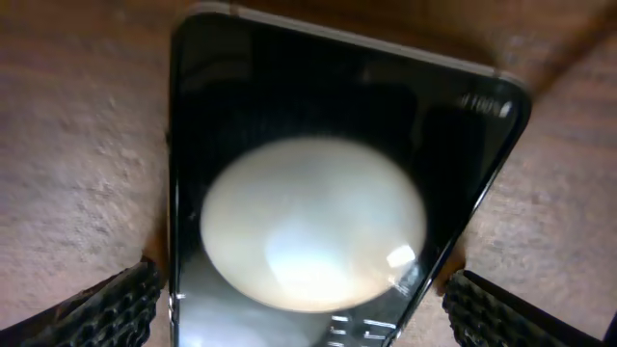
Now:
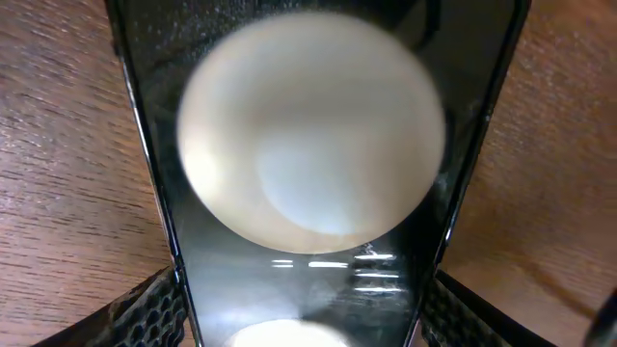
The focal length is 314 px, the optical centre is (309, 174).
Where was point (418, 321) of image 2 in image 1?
out of view
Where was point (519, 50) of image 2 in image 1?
[497, 180]
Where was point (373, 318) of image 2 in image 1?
out of view
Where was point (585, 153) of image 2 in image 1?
[602, 238]
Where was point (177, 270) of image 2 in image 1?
on the gripper
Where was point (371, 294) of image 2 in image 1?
out of view
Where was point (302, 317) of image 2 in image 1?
out of view
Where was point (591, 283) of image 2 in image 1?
out of view
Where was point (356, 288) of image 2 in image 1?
out of view
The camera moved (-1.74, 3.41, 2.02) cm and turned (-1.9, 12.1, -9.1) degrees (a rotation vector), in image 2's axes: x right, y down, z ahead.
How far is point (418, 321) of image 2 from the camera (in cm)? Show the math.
Match in image 1: out of view, so can't triangulate
Estimated depth ≈ 10.4 cm
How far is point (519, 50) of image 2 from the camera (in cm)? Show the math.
Match in image 1: (497, 180)
Lens distortion: small
Corrected for the turn = (497, 180) rotated by (1.9, -12.1, 9.1) degrees = (414, 191)
Parallax in y = 191 - 50 = 141 px
Pixels from centre = 191 - 174 = 17 px
Depth = (focal length · move down - pixels from centre · move ahead) / parallax = (314 · 3.41 - 17 · 2.02) / 141 = (1070.74 - 34.34) / 141 = 1036.4 / 141 = 7.4 cm
